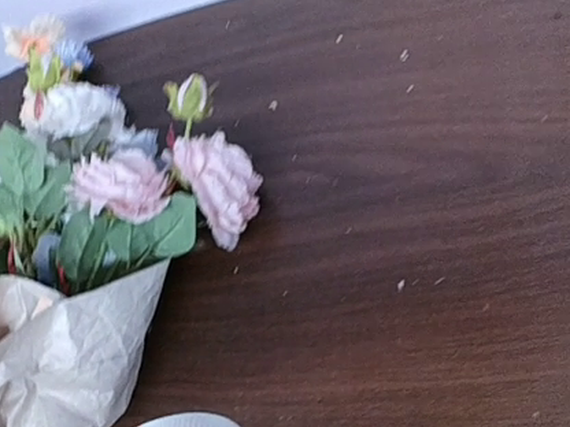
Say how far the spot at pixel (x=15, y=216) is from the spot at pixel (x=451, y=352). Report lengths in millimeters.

289 millimeters

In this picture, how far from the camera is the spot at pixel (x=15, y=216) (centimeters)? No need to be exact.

28 centimeters

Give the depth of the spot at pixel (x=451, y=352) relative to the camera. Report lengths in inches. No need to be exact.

10 inches

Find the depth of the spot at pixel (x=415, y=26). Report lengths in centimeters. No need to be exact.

36 centimeters

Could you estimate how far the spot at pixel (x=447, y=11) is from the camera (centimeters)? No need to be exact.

36 centimeters

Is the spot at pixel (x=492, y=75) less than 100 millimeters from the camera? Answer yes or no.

No

